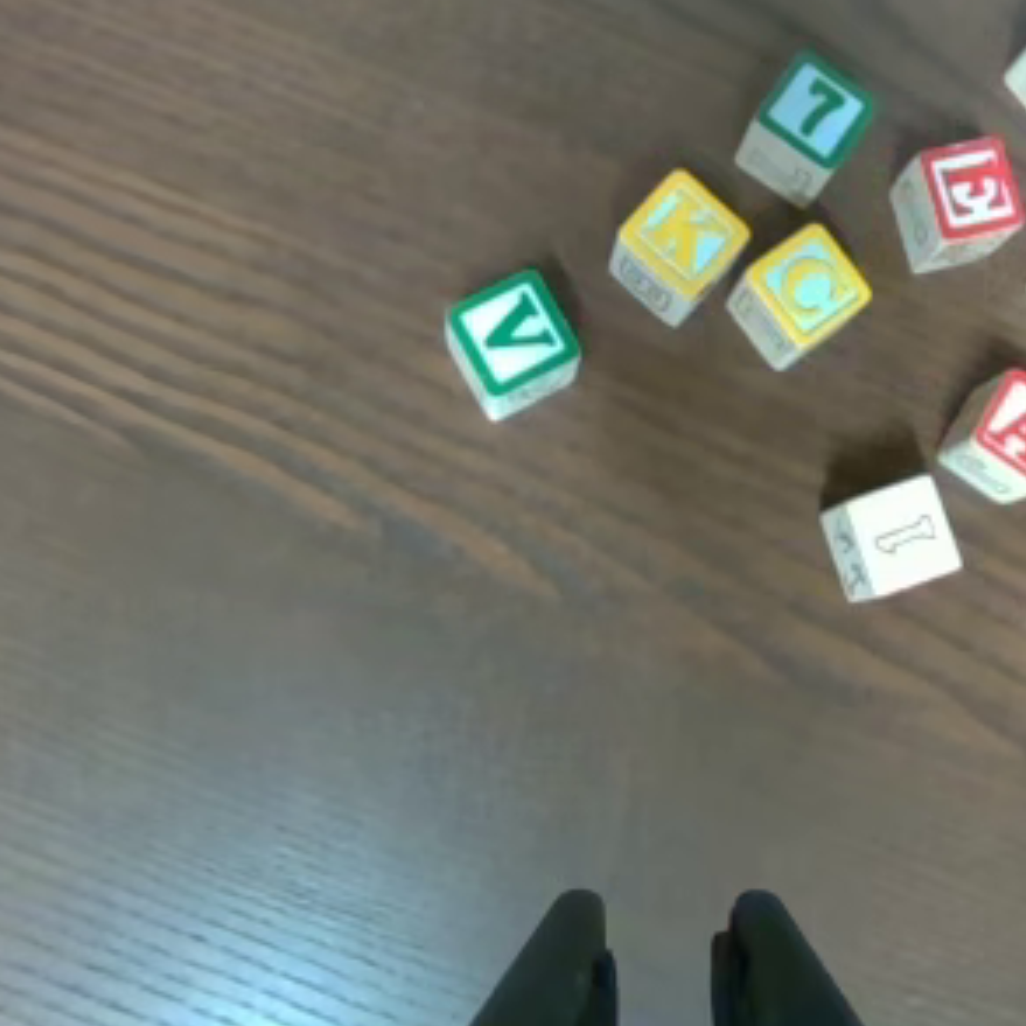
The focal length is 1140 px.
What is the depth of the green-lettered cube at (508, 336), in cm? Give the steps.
Real span ~ 3.3 cm
Endpoints: (487, 293), (538, 396)
Span in the image = sqrt((538 - 487)**2 + (396 - 293)**2) = 115 px
Distance = focal length * real span / span in the image = 1140 * 3.3 / 115 = 32.7 cm
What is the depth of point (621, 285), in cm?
36.8
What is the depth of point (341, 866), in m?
0.34
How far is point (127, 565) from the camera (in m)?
0.34
